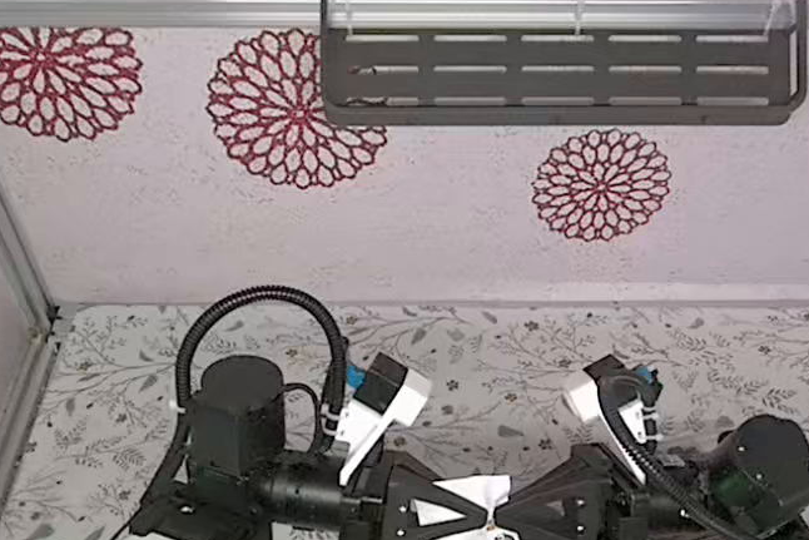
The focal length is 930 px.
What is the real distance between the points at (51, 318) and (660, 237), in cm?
81.8
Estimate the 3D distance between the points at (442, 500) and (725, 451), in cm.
20.5
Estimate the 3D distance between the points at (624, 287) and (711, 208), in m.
0.16
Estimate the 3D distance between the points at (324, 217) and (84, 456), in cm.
40.9
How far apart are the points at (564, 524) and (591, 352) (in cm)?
51.8
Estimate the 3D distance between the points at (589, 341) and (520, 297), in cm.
12.6
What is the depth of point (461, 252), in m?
1.23
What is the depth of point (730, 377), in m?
1.17
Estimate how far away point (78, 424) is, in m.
1.12
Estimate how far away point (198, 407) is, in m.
0.62
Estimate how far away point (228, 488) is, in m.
0.65
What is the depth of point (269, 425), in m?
0.65
